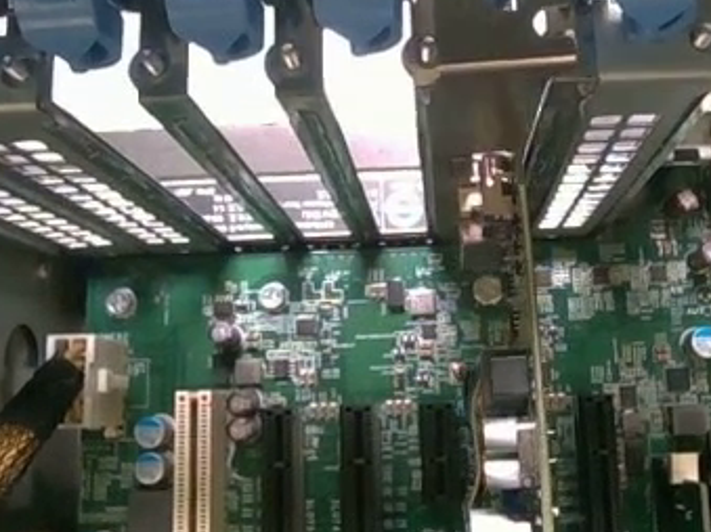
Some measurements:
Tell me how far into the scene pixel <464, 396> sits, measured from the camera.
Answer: About 0.217 m.
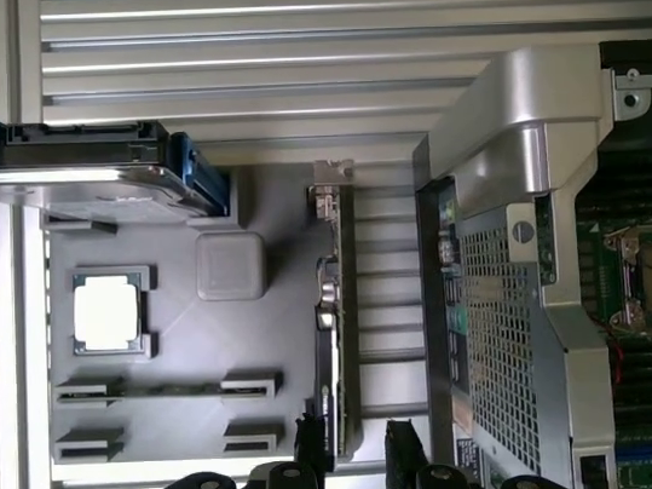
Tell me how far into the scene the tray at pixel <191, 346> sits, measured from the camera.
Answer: About 0.334 m.
